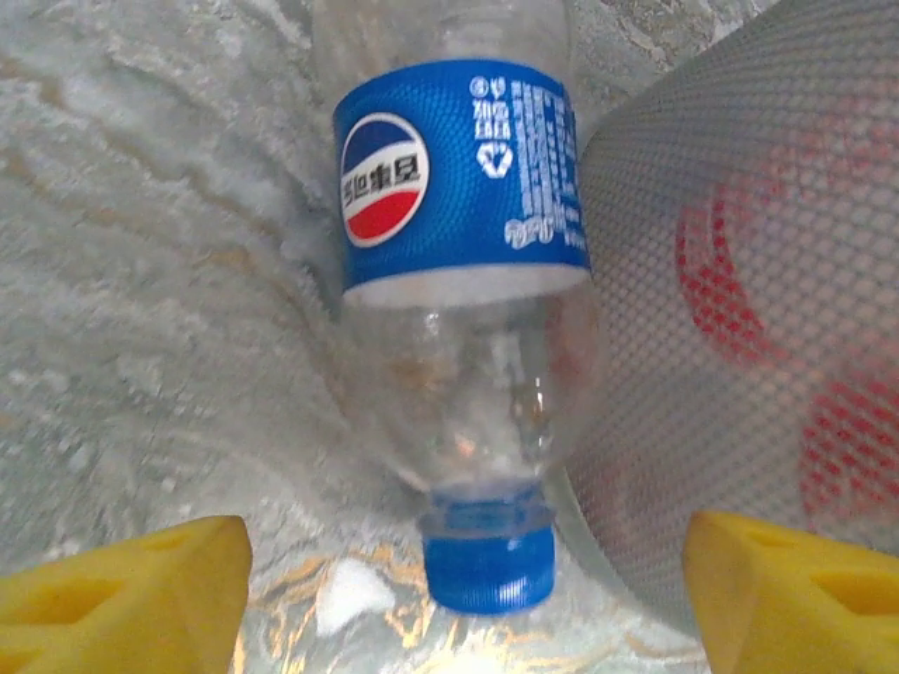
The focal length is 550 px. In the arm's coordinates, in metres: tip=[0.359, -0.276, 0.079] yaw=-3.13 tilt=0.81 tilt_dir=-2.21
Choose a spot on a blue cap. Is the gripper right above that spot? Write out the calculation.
Blue cap: pixel (488, 555)
Going straight down, the gripper lands at: (341, 505)
Gap right in the image ≈ 0.014 m
Gap up in the image ≈ -0.006 m
Image right, in the arm's axes = (cos(yaw), sin(yaw)) = (cos(-3.13), sin(-3.13)) = (-1.000, -0.012)
Image up, in the arm's axes = (-sin(yaw), cos(yaw)) = (0.012, -1.000)
Move = gap right × image right + gap up × image up = 0.014 × (-1.000, -0.012) + (-0.006) × (0.012, -1.000) = (-0.014, 0.006) m
New position = tip + move = (0.359, -0.276) + (-0.014, 0.006) = (0.345, -0.270) m
Distance to move = √((-0.014)² + 0.006²) = 0.015 m
Lined up (within 0.02 m)? 0.015 < 0.02, so yes
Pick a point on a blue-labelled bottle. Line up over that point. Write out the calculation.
Blue-labelled bottle: pixel (464, 174)
Going straight down, the gripper lands at: (341, 505)
Gap right in the image ≈ 0.000 m
Gap up in the image ≈ 0.066 m
Image right, in the arm's axes = (cos(yaw), sin(yaw)) = (cos(-3.13), sin(-3.13)) = (-1.000, -0.012)
Image up, in the arm's axes = (-sin(yaw), cos(yaw)) = (0.012, -1.000)
Move = gap right × image right + gap up × image up = 0.000 × (-1.000, -0.012) + 0.066 × (0.012, -1.000) = (0.001, -0.066) m
New position = tip + move = (0.359, -0.276) + (0.001, -0.066) = (0.360, -0.342) m
Distance to move = √(0.001² + (-0.066)²) = 0.066 m
Already lined up (within 0.02 m)? 0.066 ≥ 0.02, so no
